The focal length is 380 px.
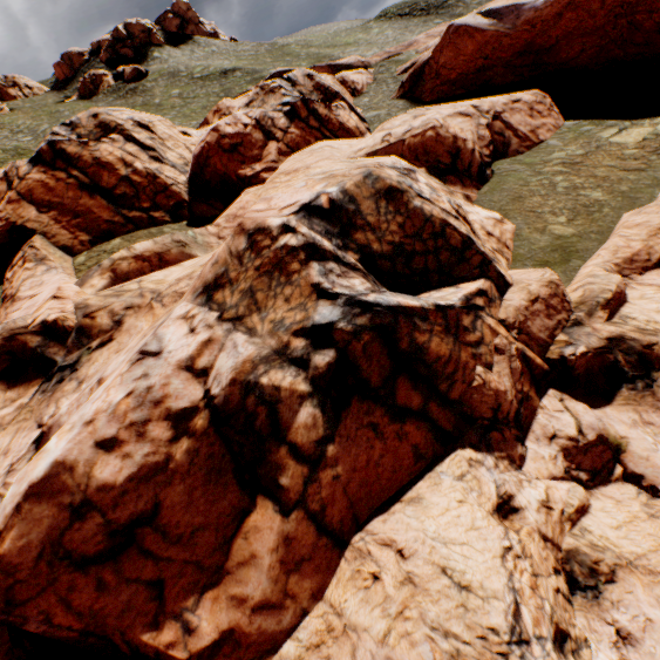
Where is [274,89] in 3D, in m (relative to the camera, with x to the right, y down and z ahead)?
(-4.29, -18.61, 28.42)

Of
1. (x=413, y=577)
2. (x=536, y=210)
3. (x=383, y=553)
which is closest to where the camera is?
(x=413, y=577)

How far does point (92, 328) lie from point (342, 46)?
63329 millimetres

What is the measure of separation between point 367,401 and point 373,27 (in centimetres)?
7711

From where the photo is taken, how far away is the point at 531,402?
1043 cm

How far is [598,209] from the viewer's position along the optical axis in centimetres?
1830

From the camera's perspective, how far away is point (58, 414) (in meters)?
11.8

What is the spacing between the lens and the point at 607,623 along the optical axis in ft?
24.8

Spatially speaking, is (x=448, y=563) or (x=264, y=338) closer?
(x=448, y=563)

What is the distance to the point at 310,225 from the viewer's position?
9906 millimetres

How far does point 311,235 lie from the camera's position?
977 cm

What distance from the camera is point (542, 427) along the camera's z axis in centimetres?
1016

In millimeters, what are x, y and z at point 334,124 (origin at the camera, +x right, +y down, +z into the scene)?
(333, -15865, 28628)

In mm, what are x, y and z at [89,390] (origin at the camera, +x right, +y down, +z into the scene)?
(-7407, 1869, 11307)

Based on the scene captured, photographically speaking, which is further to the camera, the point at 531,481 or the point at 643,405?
the point at 643,405

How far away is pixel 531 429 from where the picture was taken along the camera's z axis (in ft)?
33.5

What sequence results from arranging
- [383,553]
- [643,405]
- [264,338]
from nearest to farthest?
[383,553] < [264,338] < [643,405]

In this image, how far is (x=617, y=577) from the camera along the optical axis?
794cm

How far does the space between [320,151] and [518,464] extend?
2133 cm

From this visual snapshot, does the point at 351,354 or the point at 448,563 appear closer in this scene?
the point at 448,563

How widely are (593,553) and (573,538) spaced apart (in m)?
0.40

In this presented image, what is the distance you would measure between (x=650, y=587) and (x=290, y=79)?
1365 inches

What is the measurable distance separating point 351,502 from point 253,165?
24294mm
